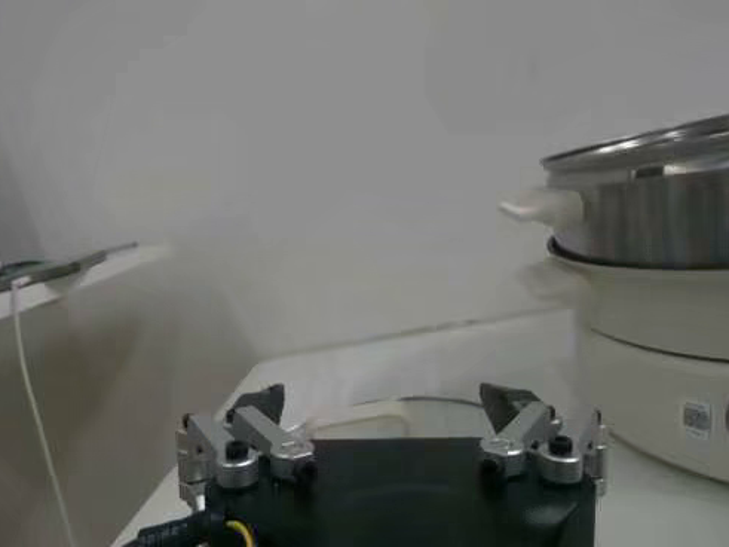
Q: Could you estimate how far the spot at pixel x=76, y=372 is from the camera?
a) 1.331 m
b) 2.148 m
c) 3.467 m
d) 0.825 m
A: d
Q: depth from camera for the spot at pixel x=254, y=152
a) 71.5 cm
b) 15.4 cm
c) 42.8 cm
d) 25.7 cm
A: a
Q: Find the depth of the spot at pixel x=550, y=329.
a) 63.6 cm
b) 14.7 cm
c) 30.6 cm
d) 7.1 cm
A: a
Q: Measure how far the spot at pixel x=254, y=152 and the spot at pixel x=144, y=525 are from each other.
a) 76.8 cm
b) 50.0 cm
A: b
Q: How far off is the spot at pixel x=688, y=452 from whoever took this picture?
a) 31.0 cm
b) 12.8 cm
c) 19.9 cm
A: a
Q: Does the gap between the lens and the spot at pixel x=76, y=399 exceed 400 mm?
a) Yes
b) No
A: a
